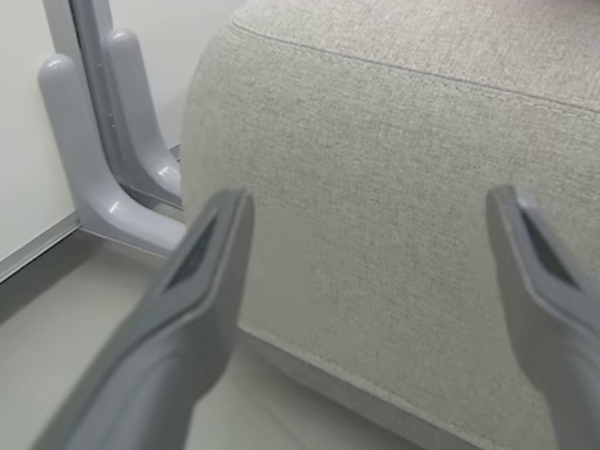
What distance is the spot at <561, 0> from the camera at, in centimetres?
31.2 centimeters

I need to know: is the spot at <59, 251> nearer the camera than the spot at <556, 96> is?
no

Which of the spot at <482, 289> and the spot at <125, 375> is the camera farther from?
the spot at <482, 289>

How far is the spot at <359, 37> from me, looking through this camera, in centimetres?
33.8 centimeters

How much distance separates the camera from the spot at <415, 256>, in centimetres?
33.2 centimeters

